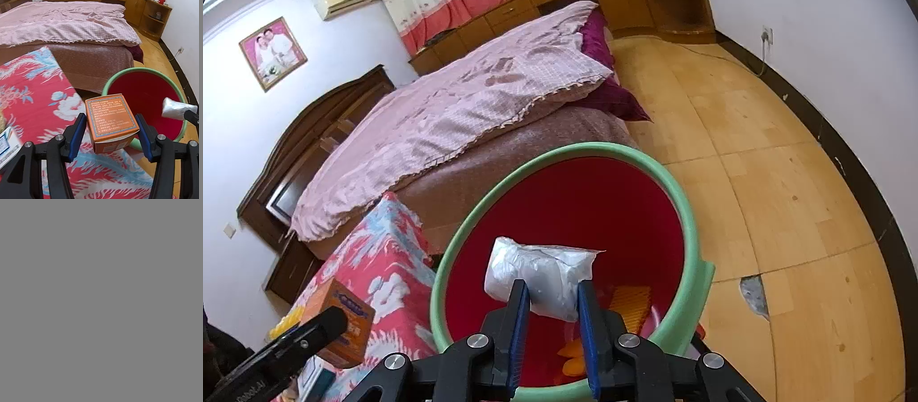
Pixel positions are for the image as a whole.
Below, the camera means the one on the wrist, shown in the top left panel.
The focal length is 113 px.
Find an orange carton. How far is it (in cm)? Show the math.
Location: (110, 121)
Opposite edges: (88, 128), (135, 118)
Apparent size = √((135 - 88)² + (128 - 118)²) = 48 px
True size ≈ 4.5 cm
Depth = focal length · true size / apparent size = 113 · 4.5 / 48 = 10.6 cm
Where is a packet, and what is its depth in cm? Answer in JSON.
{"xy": [177, 109], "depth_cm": 18.2}
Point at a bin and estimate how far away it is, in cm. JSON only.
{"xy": [113, 79], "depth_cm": 29.3}
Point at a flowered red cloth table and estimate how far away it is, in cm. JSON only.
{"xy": [36, 97], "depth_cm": 19.4}
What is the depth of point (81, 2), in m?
1.39
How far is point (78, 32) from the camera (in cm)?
55.6
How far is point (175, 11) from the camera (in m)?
1.41
